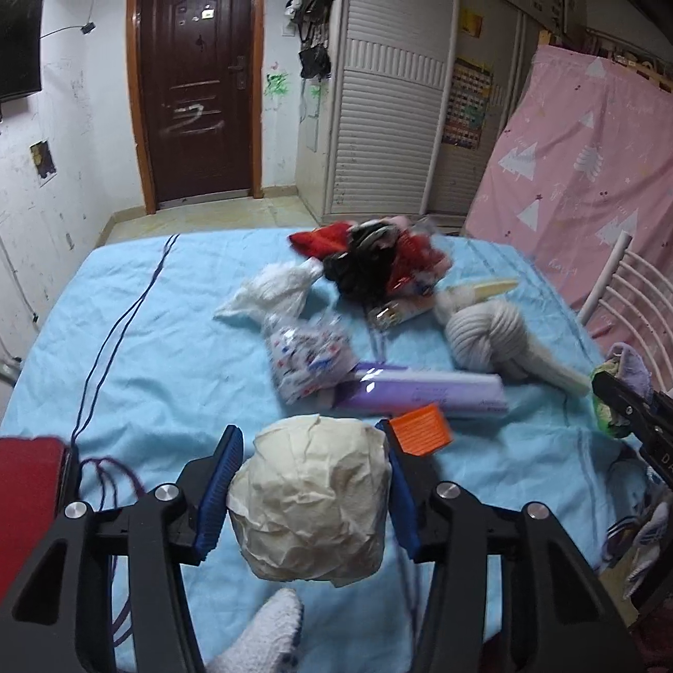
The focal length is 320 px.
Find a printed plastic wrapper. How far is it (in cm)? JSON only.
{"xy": [310, 357], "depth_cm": 18.4}
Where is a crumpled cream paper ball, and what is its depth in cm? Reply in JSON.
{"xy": [312, 497], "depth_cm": 7.3}
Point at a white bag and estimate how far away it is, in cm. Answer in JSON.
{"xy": [268, 295], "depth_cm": 22.9}
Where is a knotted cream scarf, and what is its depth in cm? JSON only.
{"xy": [486, 337], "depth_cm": 19.0}
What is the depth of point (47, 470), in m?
0.130
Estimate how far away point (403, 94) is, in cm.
132.4
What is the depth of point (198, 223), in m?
1.909
